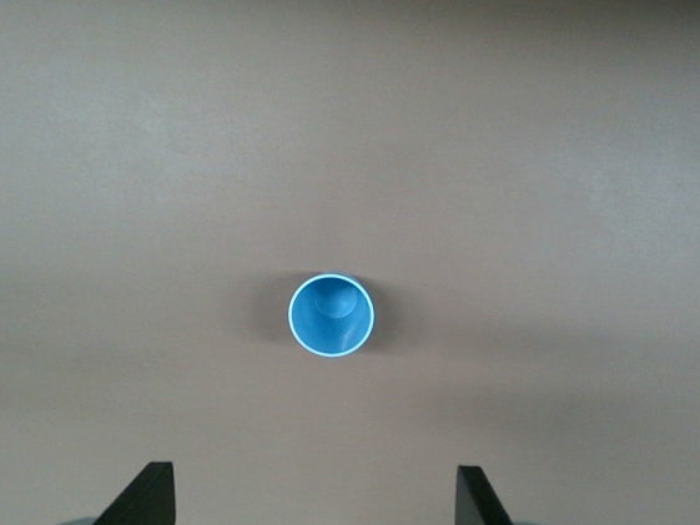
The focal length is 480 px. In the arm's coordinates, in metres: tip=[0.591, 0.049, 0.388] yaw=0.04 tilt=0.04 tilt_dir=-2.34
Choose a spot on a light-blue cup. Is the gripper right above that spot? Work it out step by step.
Light-blue cup: pixel (332, 316)
Going straight down, the gripper lands at: (349, 302)
Offset right in the image ≈ -0.020 m
Offset up in the image ≈ -0.015 m
Image right, in the arm's axes = (cos(yaw), sin(yaw)) = (cos(0.04), sin(0.04)) = (0.999, 0.040)
Image up, in the arm's axes = (-sin(yaw), cos(yaw)) = (-0.040, 0.999)
Move = offset right × image right + offset up × image up = -0.020 × (0.999, 0.040) + (-0.015) × (-0.040, 0.999) = (-0.019, -0.016) m
New position = tip + move = (0.591, 0.049) + (-0.019, -0.016) = (0.572, 0.033) m
Distance to move = √((-0.019)² + (-0.016)²) = 0.025 m
Lined up (within 0.02 m)? 0.025 ≥ 0.02, so no
